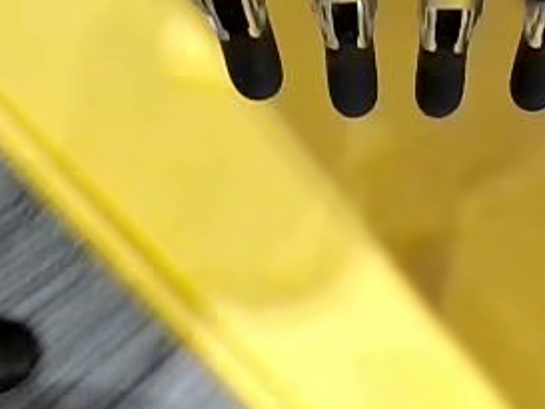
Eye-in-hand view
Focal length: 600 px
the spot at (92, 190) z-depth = 30.4 cm.
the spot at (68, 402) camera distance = 56.2 cm.
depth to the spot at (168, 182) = 31.8 cm.
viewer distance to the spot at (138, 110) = 32.0 cm.
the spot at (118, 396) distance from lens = 57.1 cm.
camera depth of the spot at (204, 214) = 32.1 cm.
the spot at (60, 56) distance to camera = 31.3 cm.
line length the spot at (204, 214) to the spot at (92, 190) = 5.0 cm.
